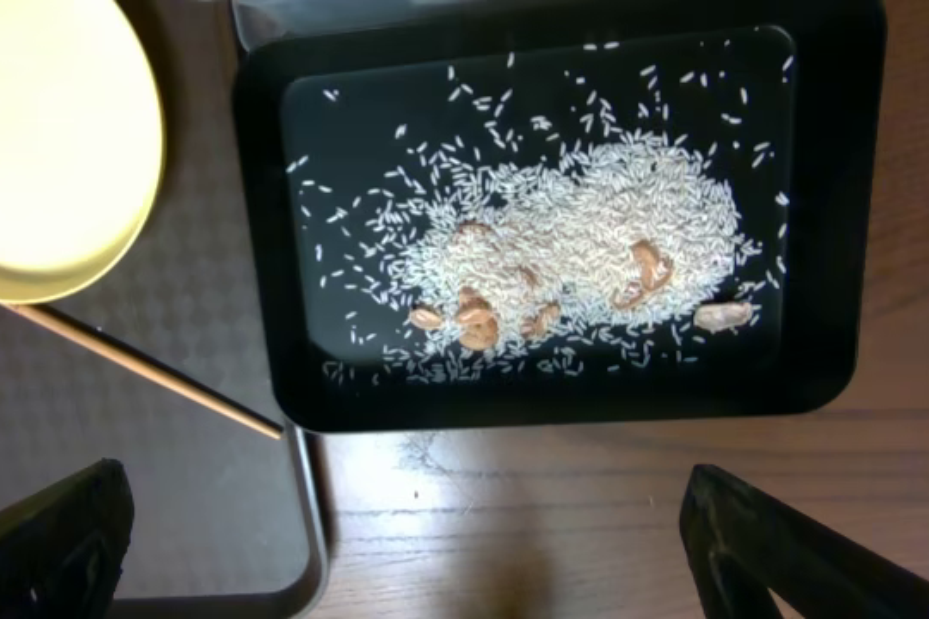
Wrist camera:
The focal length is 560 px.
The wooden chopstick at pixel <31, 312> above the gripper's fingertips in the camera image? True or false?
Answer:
True
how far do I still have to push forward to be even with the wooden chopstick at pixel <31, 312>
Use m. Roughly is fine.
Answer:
0.22
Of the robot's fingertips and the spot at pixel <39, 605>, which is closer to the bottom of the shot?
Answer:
The spot at pixel <39, 605>
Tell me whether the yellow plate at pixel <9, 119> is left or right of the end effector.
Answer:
left
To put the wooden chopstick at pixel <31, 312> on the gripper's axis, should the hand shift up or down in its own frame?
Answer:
down
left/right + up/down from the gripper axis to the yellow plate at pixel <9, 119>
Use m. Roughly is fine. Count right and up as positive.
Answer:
-0.21, 0.04
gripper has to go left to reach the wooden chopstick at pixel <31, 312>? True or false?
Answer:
True
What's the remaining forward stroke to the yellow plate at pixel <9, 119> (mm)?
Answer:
240
